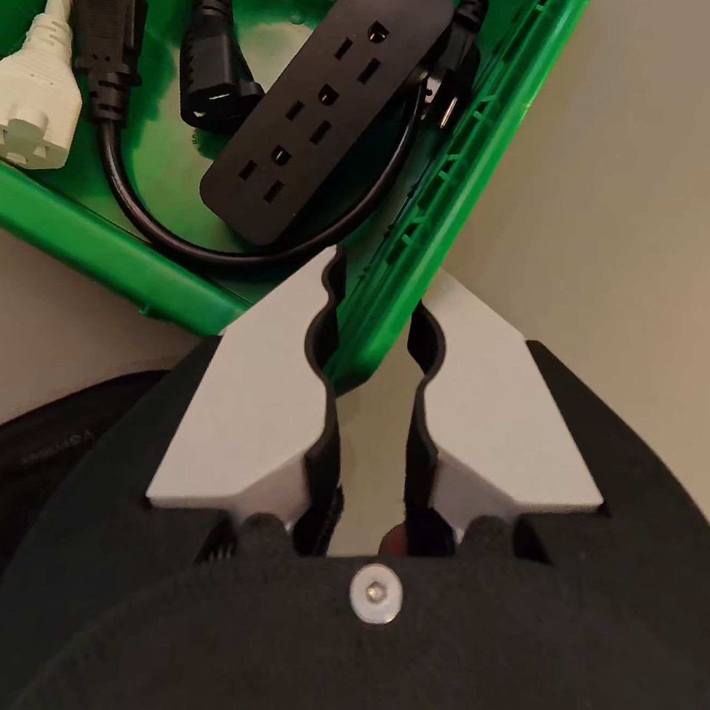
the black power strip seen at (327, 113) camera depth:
15.8 centimetres.
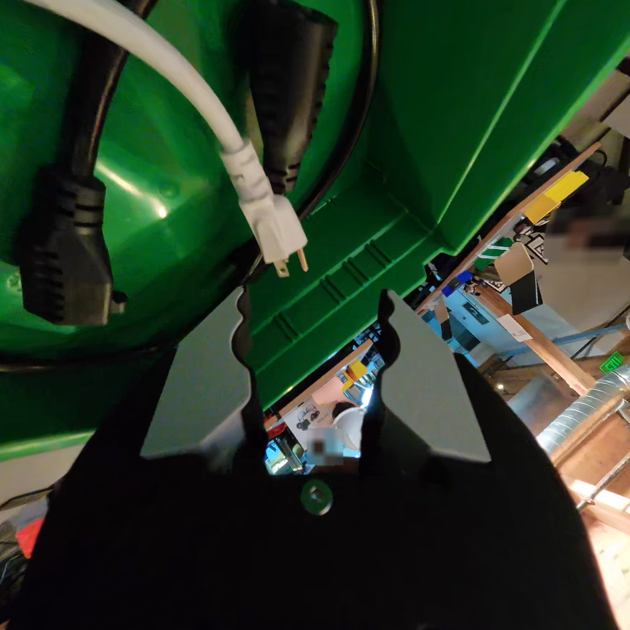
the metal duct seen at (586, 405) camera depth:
300.3 centimetres.
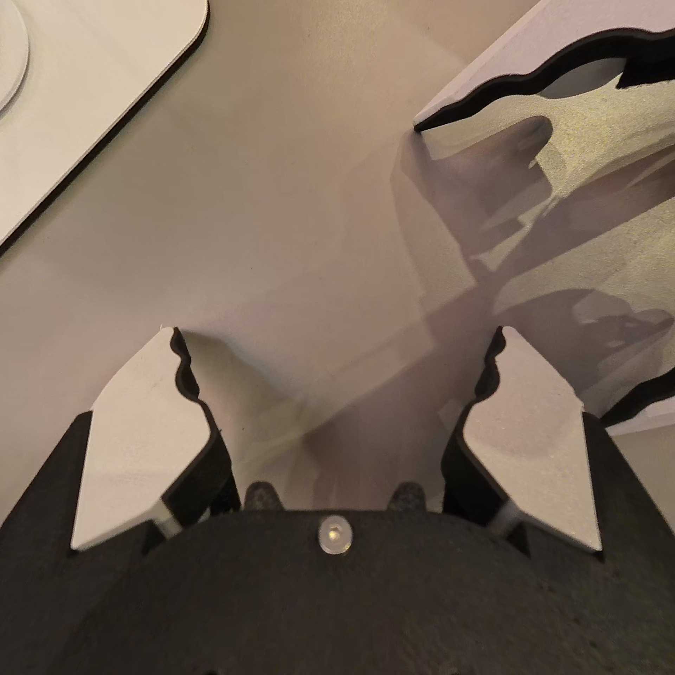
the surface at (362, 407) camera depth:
13.0 centimetres.
